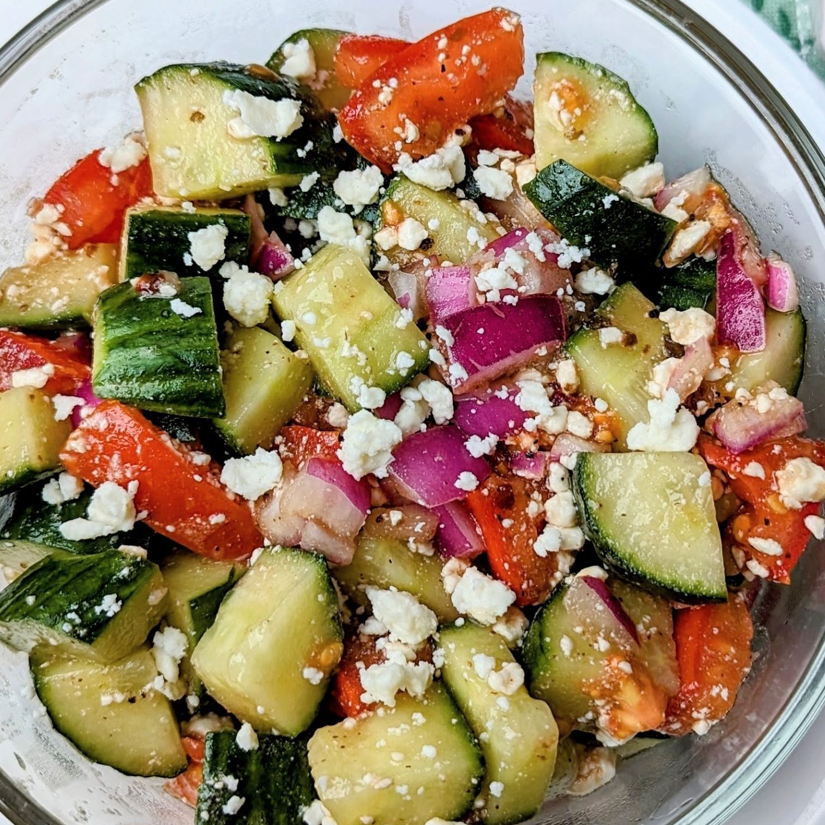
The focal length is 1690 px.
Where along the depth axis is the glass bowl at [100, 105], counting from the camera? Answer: about 294 mm
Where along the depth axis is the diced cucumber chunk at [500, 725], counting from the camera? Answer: about 242 mm
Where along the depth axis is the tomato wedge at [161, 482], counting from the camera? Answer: about 251 mm
